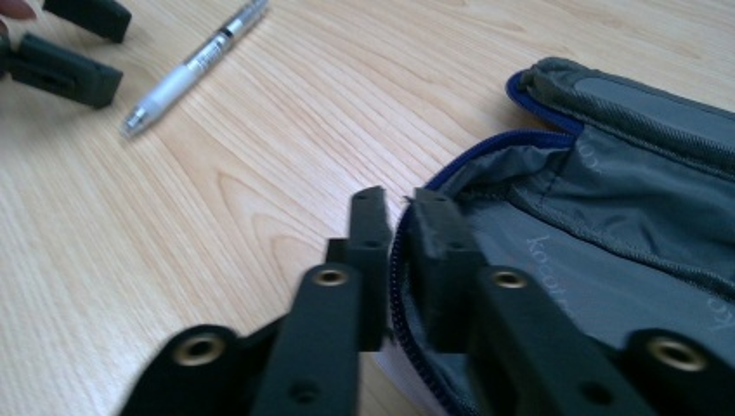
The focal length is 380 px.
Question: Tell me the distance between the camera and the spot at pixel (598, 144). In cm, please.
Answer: ~16.0 cm.

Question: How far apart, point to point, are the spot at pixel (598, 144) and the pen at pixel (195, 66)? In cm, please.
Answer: ~21.0 cm.

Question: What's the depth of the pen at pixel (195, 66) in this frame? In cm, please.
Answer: ~21.3 cm.

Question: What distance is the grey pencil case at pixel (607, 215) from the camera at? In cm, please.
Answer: ~15.3 cm.

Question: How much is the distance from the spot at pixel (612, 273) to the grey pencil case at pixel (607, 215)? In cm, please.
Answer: ~2.8 cm.

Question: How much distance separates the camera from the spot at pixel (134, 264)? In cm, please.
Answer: ~14.7 cm.

